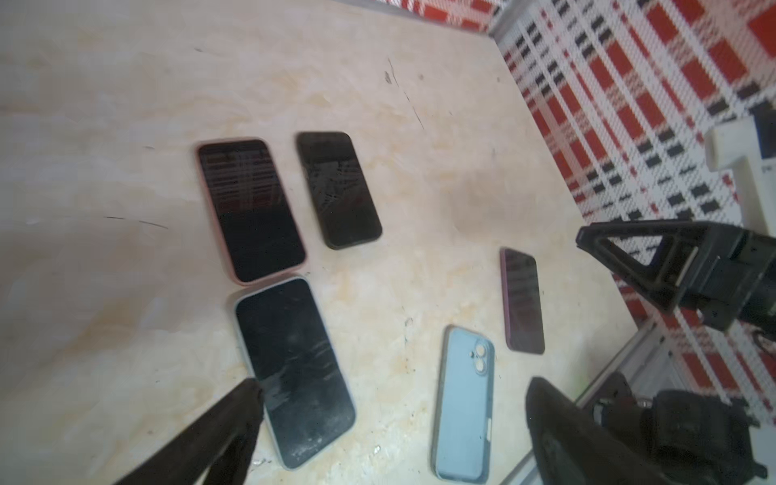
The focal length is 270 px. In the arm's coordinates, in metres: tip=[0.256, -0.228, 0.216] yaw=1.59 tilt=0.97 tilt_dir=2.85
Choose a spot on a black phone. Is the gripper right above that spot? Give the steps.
Black phone: pixel (308, 403)
Where the gripper would land: (304, 386)
Gap right in the picture ~ 0.006 m
Gap up in the picture ~ -0.013 m
Picture right, in the arm's axes = (cos(yaw), sin(yaw)) = (cos(1.59), sin(1.59)) = (-0.019, 1.000)
Picture up, in the arm's axes = (-sin(yaw), cos(yaw)) = (-1.000, -0.019)
Move = gap right * picture right + gap up * picture up = 0.006 * (-0.019, 1.000) + (-0.013) * (-1.000, -0.019) = (0.013, 0.006) m
Target = tip + move = (0.256, -0.228) + (0.013, 0.006) = (0.269, -0.222) m
Length of the move = sqrt(0.013**2 + 0.006**2) = 0.014 m
Lined up (within 0.02 m)? 0.014 < 0.02, so yes
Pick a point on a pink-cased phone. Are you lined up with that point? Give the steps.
Pink-cased phone: pixel (214, 144)
Where the gripper would land: (304, 386)
Gap right in the picture ~ -0.123 m
Gap up in the picture ~ 0.217 m
Picture right, in the arm's axes = (cos(yaw), sin(yaw)) = (cos(1.59), sin(1.59)) = (-0.019, 1.000)
Picture up, in the arm's axes = (-sin(yaw), cos(yaw)) = (-1.000, -0.019)
Move = gap right * picture right + gap up * picture up = -0.123 * (-0.019, 1.000) + 0.217 * (-1.000, -0.019) = (-0.215, -0.127) m
Target = tip + move = (0.256, -0.228) + (-0.215, -0.127) = (0.041, -0.355) m
Length of the move = sqrt((-0.215)**2 + (-0.127)**2) = 0.250 m
Lined up (within 0.02 m)? 0.250 >= 0.02, so no
